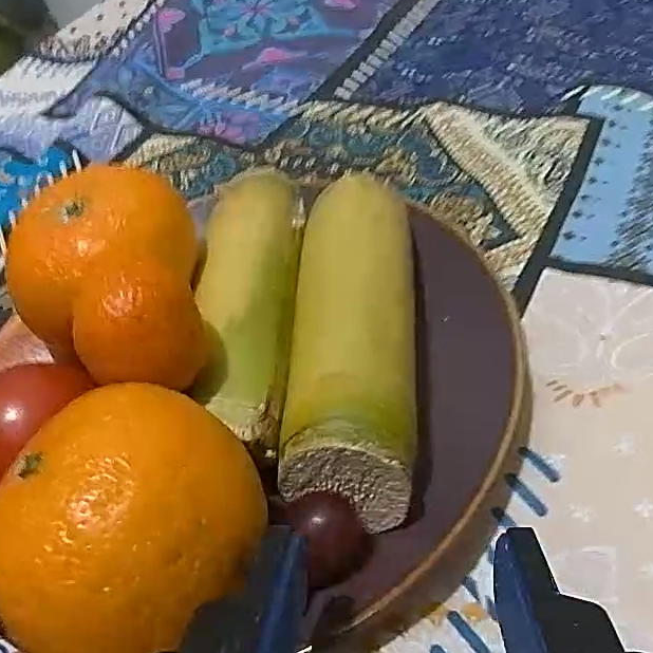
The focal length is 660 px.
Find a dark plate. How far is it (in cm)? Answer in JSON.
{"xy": [468, 336], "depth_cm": 18.4}
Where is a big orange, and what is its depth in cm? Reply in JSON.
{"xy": [128, 518], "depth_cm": 10.7}
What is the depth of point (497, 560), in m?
0.116
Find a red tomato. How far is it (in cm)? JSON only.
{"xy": [11, 408], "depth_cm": 15.4}
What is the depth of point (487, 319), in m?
0.185
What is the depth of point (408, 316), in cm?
17.5
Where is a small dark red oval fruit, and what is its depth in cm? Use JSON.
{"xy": [334, 537], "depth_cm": 14.1}
